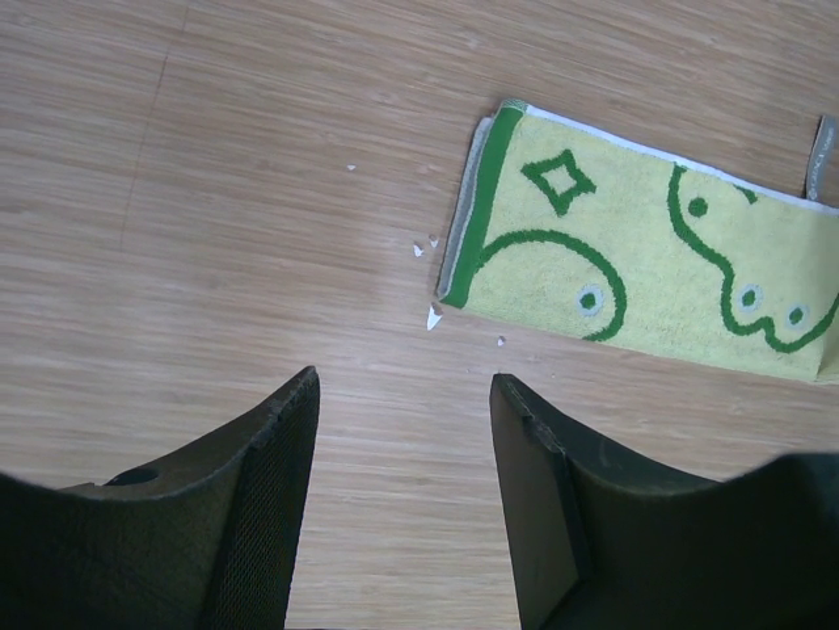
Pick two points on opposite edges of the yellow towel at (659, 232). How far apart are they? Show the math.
Physical size ~ 12.5 cm
Endpoints: (634, 348), (677, 156)
Size in pixels = sqrt((677 - 634)**2 + (348 - 156)**2) = 197 px
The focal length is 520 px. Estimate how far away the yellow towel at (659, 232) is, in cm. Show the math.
Distance from the camera = focal length * physical size / size in pixels = 520 * 12.5 / 197 = 33.0 cm
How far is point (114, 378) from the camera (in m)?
0.283
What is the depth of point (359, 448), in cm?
32.1
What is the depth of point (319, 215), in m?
0.288
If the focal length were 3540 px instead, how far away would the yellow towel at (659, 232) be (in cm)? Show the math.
Distance from the camera = focal length * physical size / size in pixels = 3540 * 12.5 / 197 = 224.6 cm
